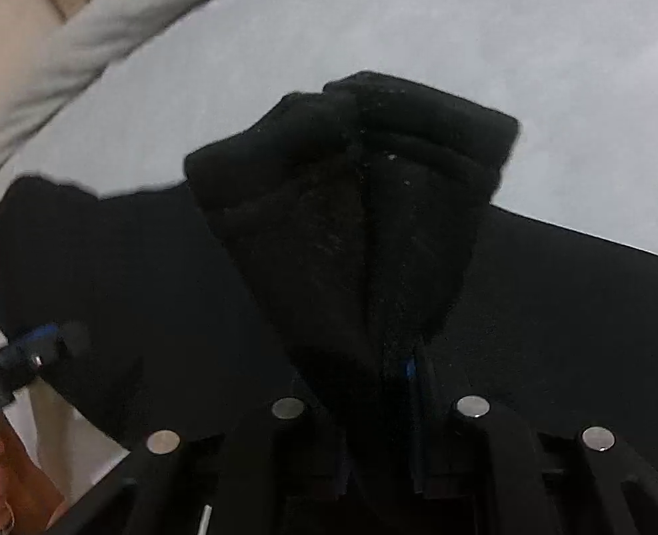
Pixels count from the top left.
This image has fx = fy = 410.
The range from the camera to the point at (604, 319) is 17.4 centimetres.
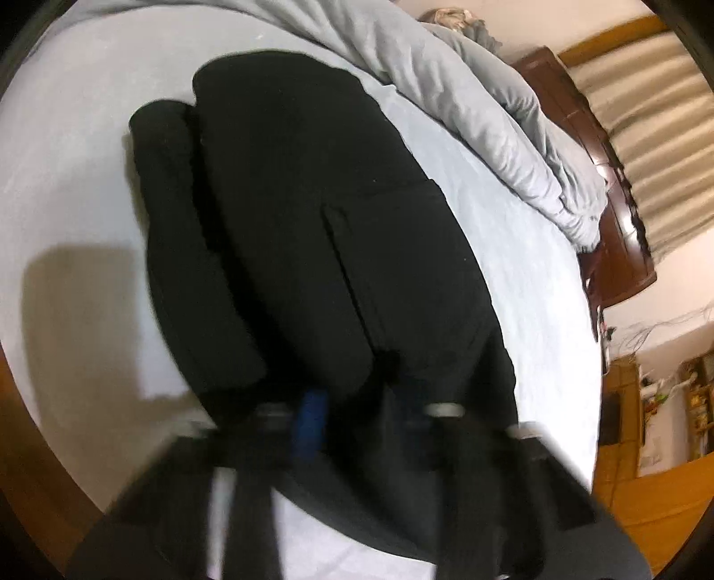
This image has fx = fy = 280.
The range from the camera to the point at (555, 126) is 77.5 centimetres.
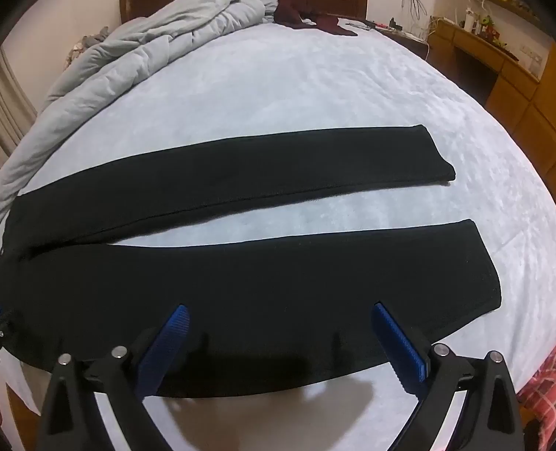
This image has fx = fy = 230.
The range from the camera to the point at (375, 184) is 25.1 centimetres.
